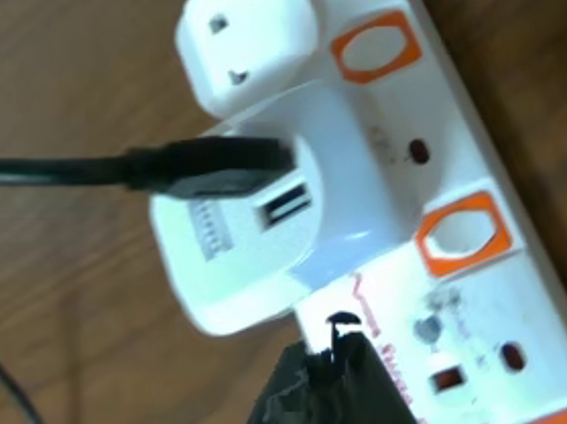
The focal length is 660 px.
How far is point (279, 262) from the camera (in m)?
0.149
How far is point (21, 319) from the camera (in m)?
0.290
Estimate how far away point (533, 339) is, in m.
0.154
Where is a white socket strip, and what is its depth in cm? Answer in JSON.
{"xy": [458, 301], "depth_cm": 16.0}
